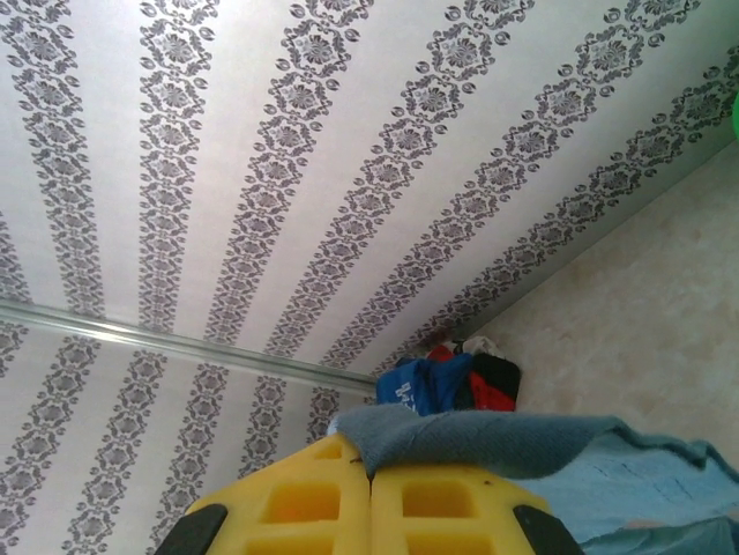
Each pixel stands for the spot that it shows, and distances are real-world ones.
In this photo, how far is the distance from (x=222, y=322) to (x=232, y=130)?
0.497 m

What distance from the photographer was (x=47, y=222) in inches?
27.84

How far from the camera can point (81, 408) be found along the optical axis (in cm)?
87.9

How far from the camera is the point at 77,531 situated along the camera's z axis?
785mm

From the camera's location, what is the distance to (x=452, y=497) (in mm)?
71

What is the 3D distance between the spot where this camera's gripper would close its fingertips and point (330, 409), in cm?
103.2

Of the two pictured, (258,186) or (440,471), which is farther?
(258,186)

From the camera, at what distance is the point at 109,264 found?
794mm

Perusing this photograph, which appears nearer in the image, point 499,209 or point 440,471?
point 440,471

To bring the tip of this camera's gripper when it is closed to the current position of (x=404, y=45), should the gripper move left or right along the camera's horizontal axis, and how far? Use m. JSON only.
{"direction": "right", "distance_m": 0.034}

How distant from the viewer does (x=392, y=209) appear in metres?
0.648

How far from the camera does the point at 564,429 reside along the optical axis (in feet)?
0.260

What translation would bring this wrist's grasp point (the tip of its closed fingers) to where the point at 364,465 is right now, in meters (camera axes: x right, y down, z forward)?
(-0.002, -0.005, -0.019)

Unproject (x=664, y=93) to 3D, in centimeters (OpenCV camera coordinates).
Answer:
(31.2, -20.1, 47.6)

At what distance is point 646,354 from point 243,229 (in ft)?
1.901

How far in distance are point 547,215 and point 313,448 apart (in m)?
0.627

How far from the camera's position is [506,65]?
463mm

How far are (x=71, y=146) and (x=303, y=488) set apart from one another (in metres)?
0.666

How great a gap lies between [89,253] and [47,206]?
11.4cm

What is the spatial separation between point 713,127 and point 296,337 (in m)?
0.782

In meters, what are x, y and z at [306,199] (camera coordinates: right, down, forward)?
(-0.089, -0.117, 0.640)

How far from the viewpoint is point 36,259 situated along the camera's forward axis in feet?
2.590

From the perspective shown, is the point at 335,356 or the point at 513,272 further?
the point at 335,356

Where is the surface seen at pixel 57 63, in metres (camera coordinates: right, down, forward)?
(-0.338, -0.237, 0.487)

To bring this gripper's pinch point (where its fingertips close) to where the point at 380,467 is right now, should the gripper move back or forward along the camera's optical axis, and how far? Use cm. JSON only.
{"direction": "back", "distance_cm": 1.9}

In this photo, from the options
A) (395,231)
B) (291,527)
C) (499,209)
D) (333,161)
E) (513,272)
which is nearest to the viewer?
(291,527)

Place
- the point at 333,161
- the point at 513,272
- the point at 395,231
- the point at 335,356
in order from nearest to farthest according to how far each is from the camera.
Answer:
the point at 333,161
the point at 395,231
the point at 513,272
the point at 335,356
